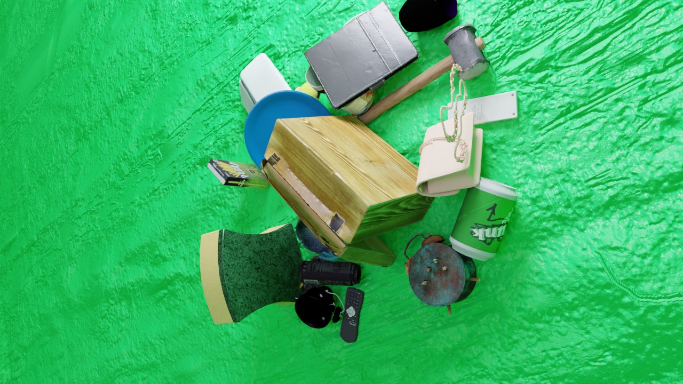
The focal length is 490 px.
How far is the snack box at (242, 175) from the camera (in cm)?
124.1
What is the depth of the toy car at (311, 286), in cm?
115.3
